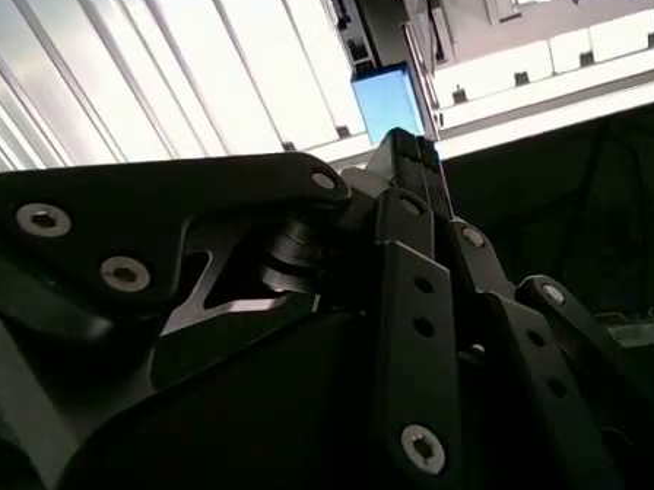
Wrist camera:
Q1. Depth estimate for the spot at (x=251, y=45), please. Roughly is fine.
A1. 355 mm.

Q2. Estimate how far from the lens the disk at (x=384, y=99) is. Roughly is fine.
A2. 199 mm.

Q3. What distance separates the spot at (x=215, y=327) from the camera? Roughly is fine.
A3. 99 mm.

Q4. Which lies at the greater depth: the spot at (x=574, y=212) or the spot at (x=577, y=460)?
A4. The spot at (x=574, y=212).

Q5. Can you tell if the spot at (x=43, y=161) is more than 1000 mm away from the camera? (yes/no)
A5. No.

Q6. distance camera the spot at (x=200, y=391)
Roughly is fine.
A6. 70 mm.

